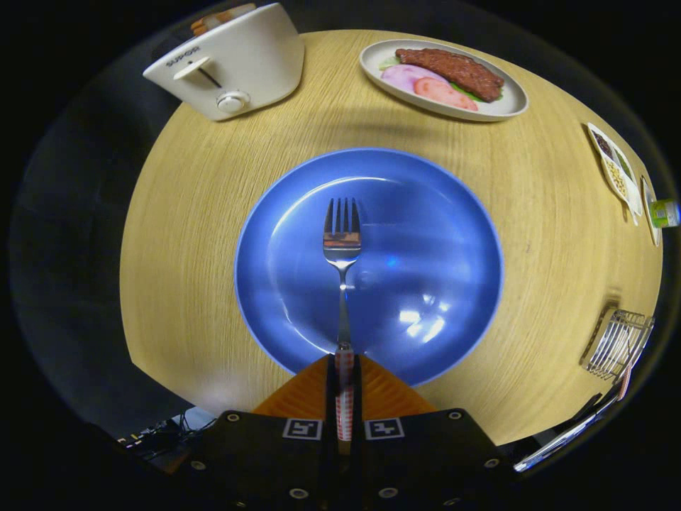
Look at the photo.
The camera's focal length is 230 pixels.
closer to camera (the fork at x=342, y=245 vs the round wooden table at x=182, y=256):
The fork
camera range to point x=301, y=137:
0.205 metres
how much farther point x=347, y=202 is than point x=274, y=426:
0.122 metres
the blue plate at x=439, y=213 camera distance:
0.170 metres
depth reading for point x=512, y=227:
0.169 metres
which nearer point x=467, y=259 or point x=297, y=146:
Point x=467, y=259
point x=509, y=181 distance to camera:
0.170 metres
